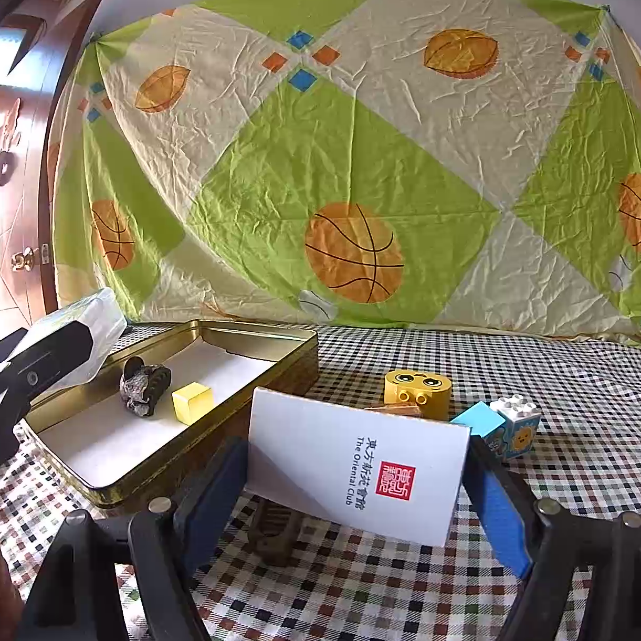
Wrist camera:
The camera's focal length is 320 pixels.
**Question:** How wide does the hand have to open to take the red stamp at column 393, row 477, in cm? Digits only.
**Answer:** 1.1

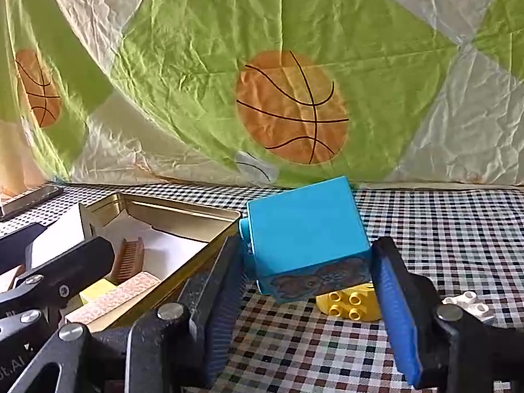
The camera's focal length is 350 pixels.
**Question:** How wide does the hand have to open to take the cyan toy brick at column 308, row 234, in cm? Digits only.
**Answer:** 3.7

